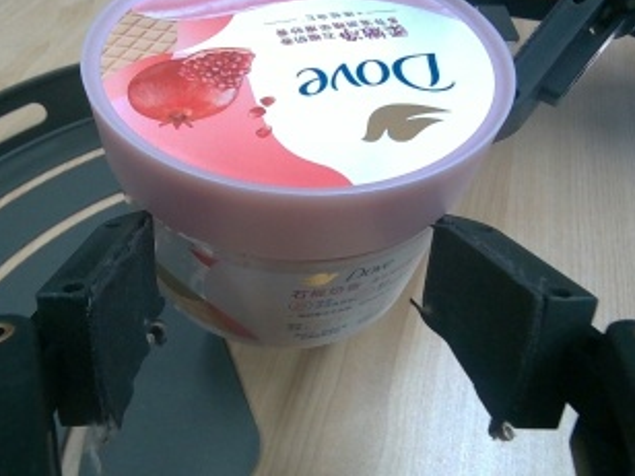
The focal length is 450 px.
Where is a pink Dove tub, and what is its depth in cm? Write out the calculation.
Pixel: (302, 102)
Endpoints: (110, 163), (477, 163)
Apparent span = 477 - 110 = 367 px
Actual span ≈ 6.7 cm
Depth = focal length × actual span / apparent span = 450 × 6.7 / 367 = 8.2 cm
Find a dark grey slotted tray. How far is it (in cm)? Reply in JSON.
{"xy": [188, 433], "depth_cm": 16.7}
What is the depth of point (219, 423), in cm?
16.8
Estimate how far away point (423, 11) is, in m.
0.095
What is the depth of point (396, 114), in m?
0.078
